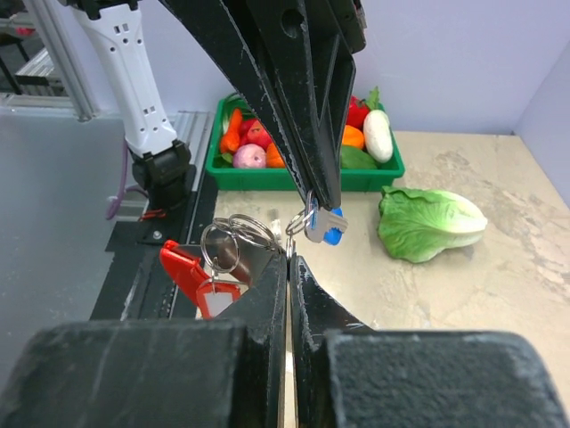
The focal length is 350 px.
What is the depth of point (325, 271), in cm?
57.9
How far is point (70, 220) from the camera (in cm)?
61.5
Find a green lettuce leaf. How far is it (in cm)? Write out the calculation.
Pixel: (422, 222)
Edge pixels: (379, 223), (484, 230)
Apparent size = √((484 − 379)² + (230 − 223)²) = 105 px
True size ≈ 16.8 cm
Distance = focal length × true size / apparent size = 350 × 16.8 / 105 = 56.0 cm
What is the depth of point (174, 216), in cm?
62.9
